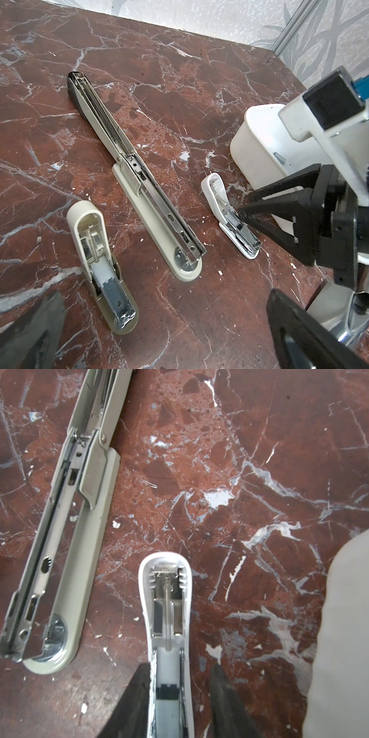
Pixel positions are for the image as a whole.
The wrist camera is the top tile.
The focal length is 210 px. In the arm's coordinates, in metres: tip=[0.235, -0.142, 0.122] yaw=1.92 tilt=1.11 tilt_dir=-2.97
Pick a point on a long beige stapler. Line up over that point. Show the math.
Long beige stapler: pixel (142, 188)
Going straight down, the gripper lands at: (122, 320)
Error right in the picture ≈ 0.008 m
Error up in the picture ≈ 0.118 m
Picture right, in the arm's axes = (cos(yaw), sin(yaw)) = (cos(1.92), sin(1.92)) = (-0.342, 0.940)
Picture up, in the arm's axes = (-sin(yaw), cos(yaw)) = (-0.940, -0.342)
Move = error right × picture right + error up × picture up = 0.008 × (-0.342, 0.940) + 0.118 × (-0.940, -0.342) = (-0.114, -0.033) m
Goal = tip + move = (0.235, -0.142) + (-0.114, -0.033) = (0.121, -0.175) m
Distance to move = √((-0.114)² + (-0.033)²) = 0.119 m
Lined up to begin with (within 0.02 m)? 0.119 ≥ 0.02, so no
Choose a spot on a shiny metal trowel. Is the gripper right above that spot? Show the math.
Shiny metal trowel: pixel (343, 306)
Going straight down, the gripper lands at: (122, 320)
Error right in the picture ≈ 0.262 m
Error up in the picture ≈ 0.016 m
Picture right, in the arm's axes = (cos(yaw), sin(yaw)) = (cos(1.92), sin(1.92)) = (-0.342, 0.940)
Picture up, in the arm's axes = (-sin(yaw), cos(yaw)) = (-0.940, -0.342)
Move = error right × picture right + error up × picture up = 0.262 × (-0.342, 0.940) + 0.016 × (-0.940, -0.342) = (-0.105, 0.241) m
Goal = tip + move = (0.235, -0.142) + (-0.105, 0.241) = (0.130, 0.099) m
Distance to move = √((-0.105)² + 0.241²) = 0.263 m
Lined up (within 0.02 m)? 0.263 ≥ 0.02, so no
